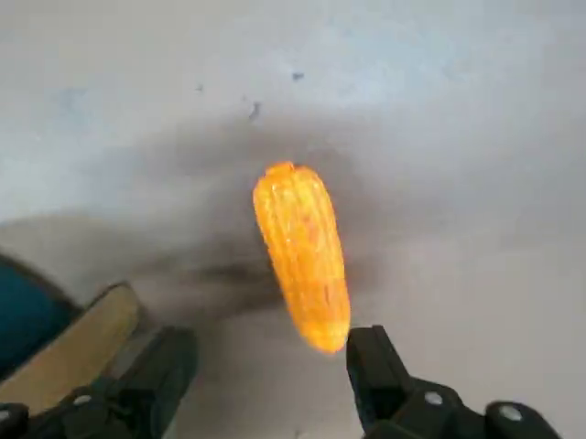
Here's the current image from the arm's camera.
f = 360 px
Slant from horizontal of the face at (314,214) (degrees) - 26°
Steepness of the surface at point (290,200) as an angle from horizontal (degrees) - 9°
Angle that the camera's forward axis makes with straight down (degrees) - 16°
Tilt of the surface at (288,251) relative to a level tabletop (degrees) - 19°
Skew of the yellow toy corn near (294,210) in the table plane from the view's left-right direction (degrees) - 73°
